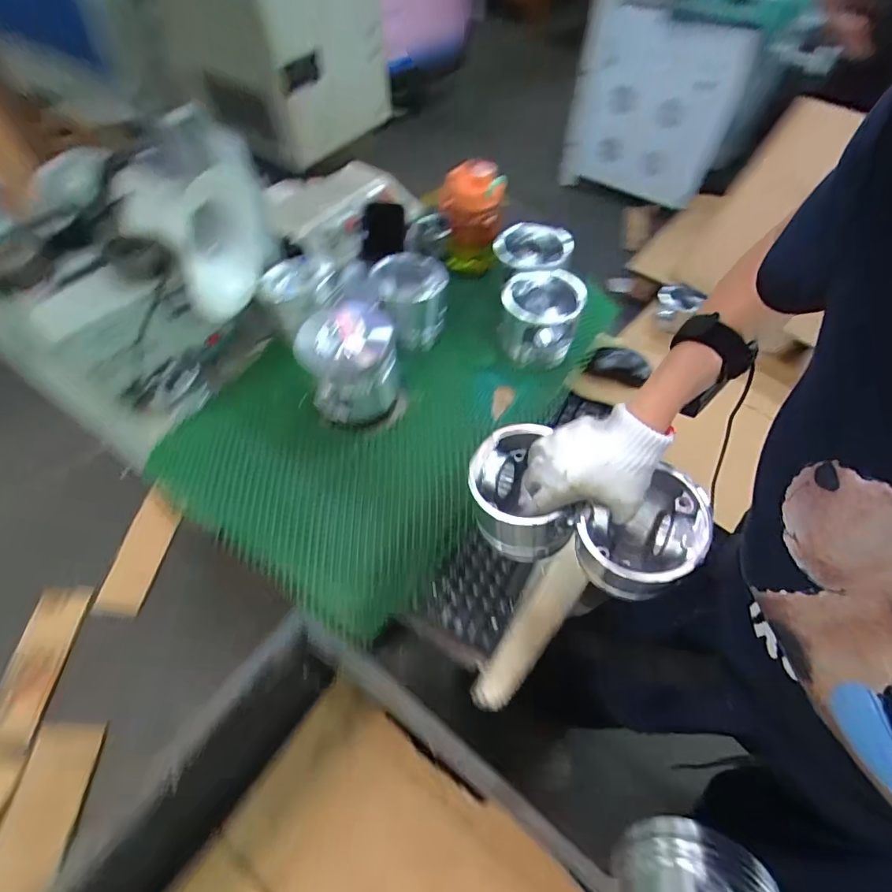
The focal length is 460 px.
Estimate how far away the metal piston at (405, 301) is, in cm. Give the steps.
Edges: (409, 251), (409, 351)
Actual size ≈ 15.2 cm
Apparent size = 351 - 251 = 100 px
Depth = focal length · actual size / apparent size = 460 · 15.2 / 100 = 69.9 cm
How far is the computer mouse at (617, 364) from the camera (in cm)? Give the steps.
Edges: (588, 356), (650, 375)
Actual size ≈ 10.7 cm
Apparent size = √((650 - 588)² + (375 - 356)²) = 65 px
Depth = focal length · actual size / apparent size = 460 · 10.7 / 65 = 75.7 cm
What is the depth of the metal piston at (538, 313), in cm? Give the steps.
Edges: (543, 270), (543, 368)
Actual size ≈ 15.1 cm
Apparent size = 368 - 270 = 98 px
Depth = focal length · actual size / apparent size = 460 · 15.1 / 98 = 70.9 cm
